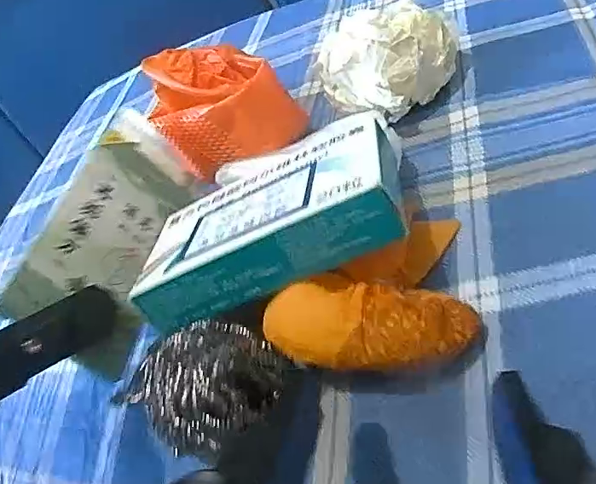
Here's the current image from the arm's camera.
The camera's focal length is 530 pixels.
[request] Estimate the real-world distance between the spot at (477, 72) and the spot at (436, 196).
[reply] 78 millimetres
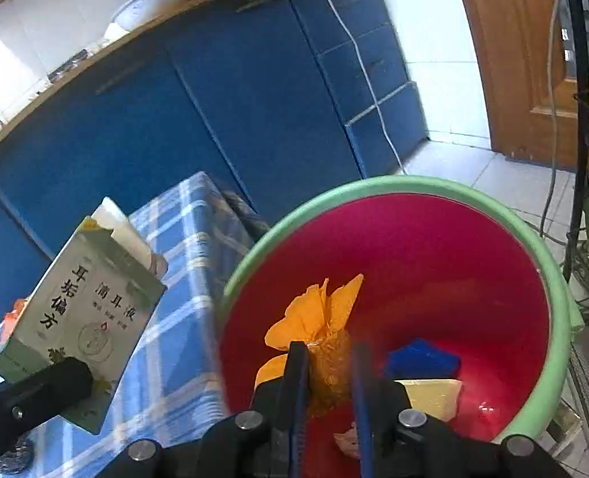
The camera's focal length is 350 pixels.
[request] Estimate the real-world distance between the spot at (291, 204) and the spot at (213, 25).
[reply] 536 millimetres
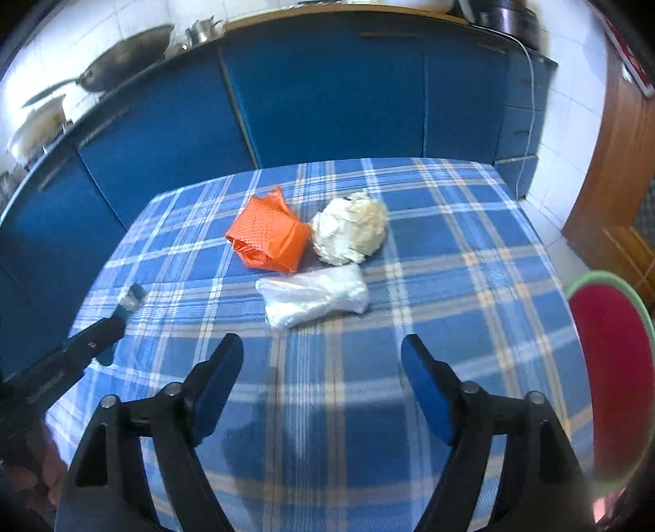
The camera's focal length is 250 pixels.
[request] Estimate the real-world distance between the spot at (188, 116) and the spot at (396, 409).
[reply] 567 millimetres
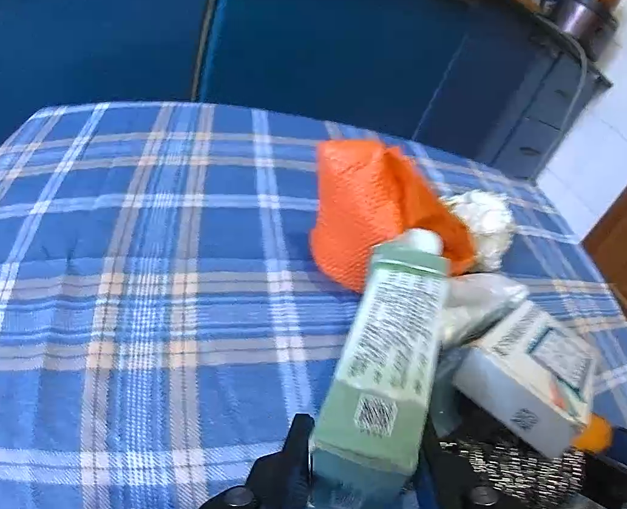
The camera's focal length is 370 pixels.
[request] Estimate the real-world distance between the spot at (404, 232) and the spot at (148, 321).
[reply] 117 millimetres
